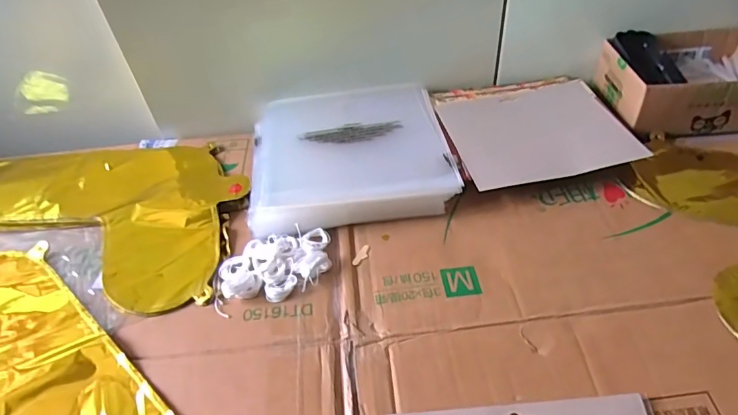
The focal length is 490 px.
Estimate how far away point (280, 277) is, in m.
0.460
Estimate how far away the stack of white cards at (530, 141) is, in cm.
57.3
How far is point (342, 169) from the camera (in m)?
0.553
